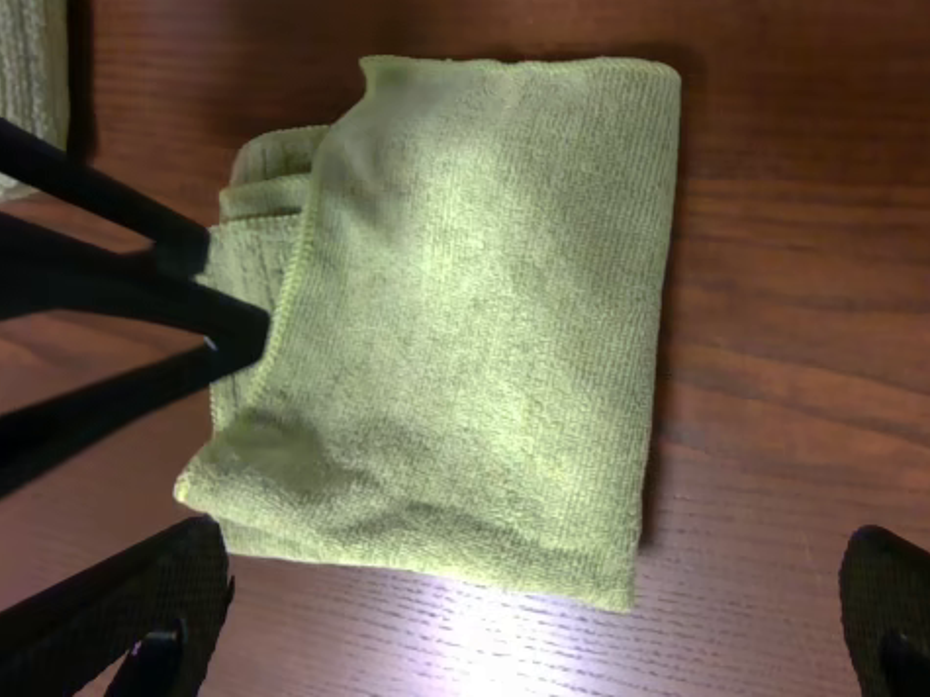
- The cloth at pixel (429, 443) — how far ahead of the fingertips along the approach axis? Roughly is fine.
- 0.10 m
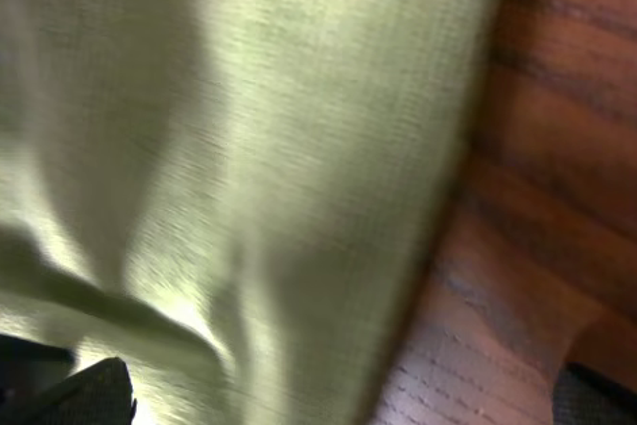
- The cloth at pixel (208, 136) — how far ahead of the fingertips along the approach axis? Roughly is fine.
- 0.05 m
